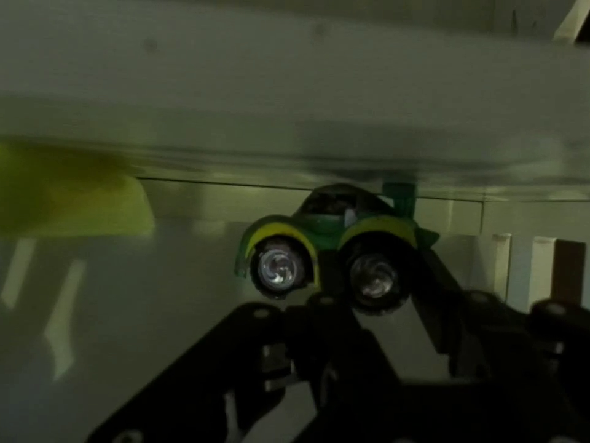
**Give me the range from the camera to pixel (353,90).**
about 5.6 cm

**Could you estimate how far the inner shelf board at (208,67) is from the camera?**
about 5.4 cm

**Estimate the camera's range to the yellow-green bowl at (11,190).**
about 11.3 cm

**how far between the green car at (325,231) and the inner shelf board at (208,67)**
about 11.9 cm

